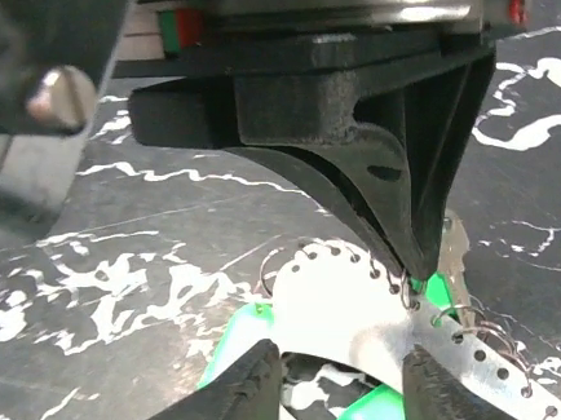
Operator: If the image were rotated by four quarter turns, would the bare metal key at pixel (456, 241) sit on the right or left?
Robot: Right
Operator: If the robot turned its wrist camera as little as possible so that the bare metal key at pixel (456, 241) ended up dead centre, would it turn right or left?
Robot: Right
